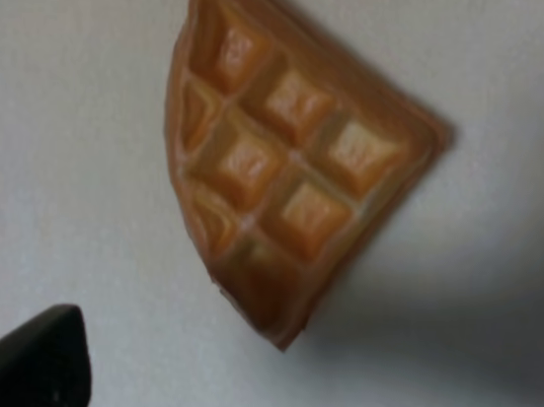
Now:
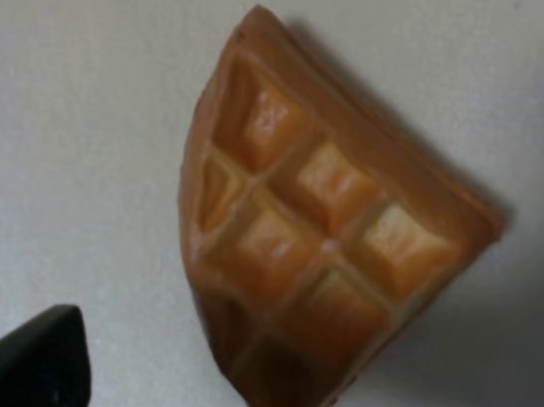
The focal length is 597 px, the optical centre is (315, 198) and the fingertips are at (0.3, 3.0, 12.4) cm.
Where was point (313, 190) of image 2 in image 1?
[281, 115]
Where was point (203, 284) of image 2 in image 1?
[189, 193]
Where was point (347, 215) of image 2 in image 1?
[309, 128]
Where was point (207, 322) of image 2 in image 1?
[192, 225]
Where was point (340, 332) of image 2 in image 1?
[313, 234]
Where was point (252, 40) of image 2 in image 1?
out of view
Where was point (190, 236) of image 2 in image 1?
[175, 153]
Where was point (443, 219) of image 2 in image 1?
[392, 123]
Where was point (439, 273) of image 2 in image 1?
[393, 171]
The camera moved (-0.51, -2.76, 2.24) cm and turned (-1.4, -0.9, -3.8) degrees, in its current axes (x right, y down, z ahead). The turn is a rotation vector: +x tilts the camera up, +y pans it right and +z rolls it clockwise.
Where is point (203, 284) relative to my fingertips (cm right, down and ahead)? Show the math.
In image 1: (189, 193)
Lens distortion: small
Without the rotation = (189, 193) rotated by (1.4, 0.9, 3.8) degrees = (200, 170)
Disparity in y = 170 - 284 = -114 px
Pixels from centre = 170 - 198 = -28 px
Depth = (focal length × move down - pixels from centre × move ahead) / disparity = (597 × (-2.76) - (-28) × 2.24) / (-114) = (-1647.72 - (-62.72)) / (-114) = -1585 / (-114) = 13.9 cm
Right of the camera = (x - centre x) × depth / focal length = (203 - 315) × 13.9 / 597 = -2.6 cm
Down from the camera = (y - centre y) × depth / focal length = (284 - 198) × 13.9 / 597 = 2.0 cm
Offset = (right, down, depth) - fingertips = (-2.6, 2.0, 13.9) - (0.3, 3.0, 12.4) = (-2.9, -1.0, 1.5) cm
Between the fingers? no
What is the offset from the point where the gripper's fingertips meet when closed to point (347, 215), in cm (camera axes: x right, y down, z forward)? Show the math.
In image 1: (309, 128)
Lens distortion: small
Without the rotation = (309, 128) rotated by (1.4, 0.9, 3.8) degrees = (324, 113)
Disparity in y = 113 - 215 = -102 px
Pixels from centre = 113 - 198 = -85 px
Depth = (focal length × move down - pixels from centre × move ahead) / disparity = (597 × (-2.76) - (-85) × 2.24) / (-102) = (-1647.72 - (-190.4)) / (-102) = -1457.32 / (-102) = 14.3 cm
Right of the camera = (x - centre x) × depth / focal length = (347 - 315) × 14.3 / 597 = 0.8 cm
Down from the camera = (y - centre y) × depth / focal length = (215 - 198) × 14.3 / 597 = 0.4 cm
Offset = (right, down, depth) - fingertips = (0.8, 0.4, 14.3) - (0.3, 3.0, 12.4) = (0.5, -2.6, 1.9) cm
Between the fingers? no
